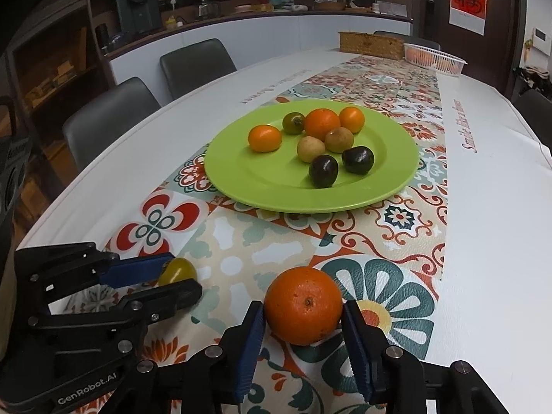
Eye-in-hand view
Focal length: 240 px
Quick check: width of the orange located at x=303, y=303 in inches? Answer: 1.5 inches.
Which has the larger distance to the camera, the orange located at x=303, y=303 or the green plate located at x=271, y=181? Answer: The green plate.
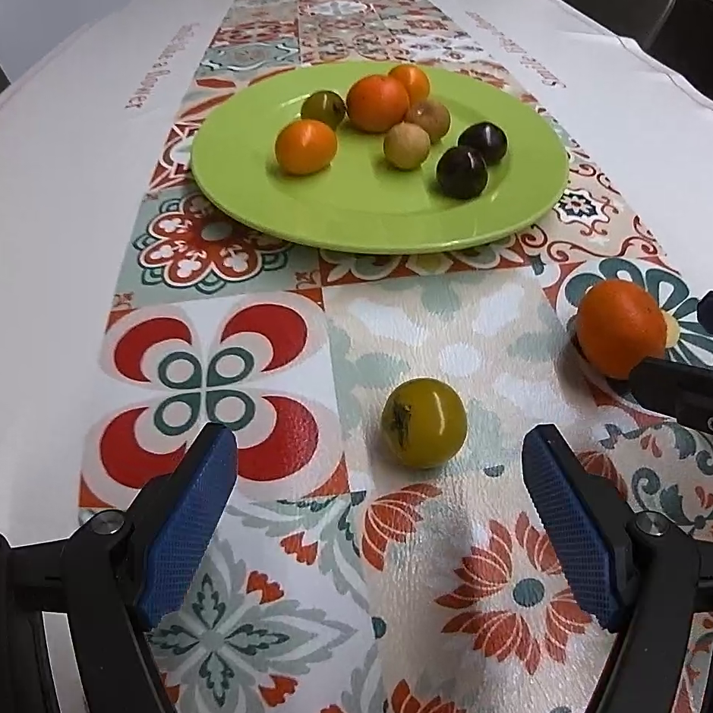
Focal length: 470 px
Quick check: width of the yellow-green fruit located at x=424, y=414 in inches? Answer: 1.0 inches.
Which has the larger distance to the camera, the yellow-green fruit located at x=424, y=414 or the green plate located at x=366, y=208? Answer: The green plate.
